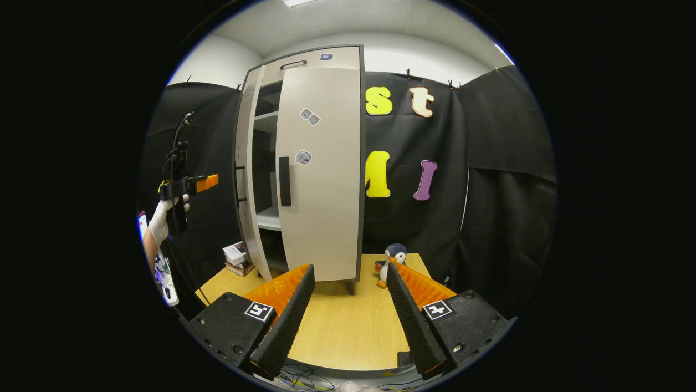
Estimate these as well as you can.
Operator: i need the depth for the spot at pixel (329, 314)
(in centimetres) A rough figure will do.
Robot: It's roughly 50 cm from the lens.
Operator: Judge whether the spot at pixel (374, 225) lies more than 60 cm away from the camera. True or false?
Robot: True
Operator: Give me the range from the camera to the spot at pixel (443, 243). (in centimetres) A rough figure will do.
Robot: It's 114 cm away.
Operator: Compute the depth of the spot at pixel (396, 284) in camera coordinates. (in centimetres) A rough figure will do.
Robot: Somewhere near 11 cm.
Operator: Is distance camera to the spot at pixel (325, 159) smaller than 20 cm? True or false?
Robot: False
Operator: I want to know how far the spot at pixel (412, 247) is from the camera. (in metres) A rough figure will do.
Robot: I'd estimate 1.14 m.
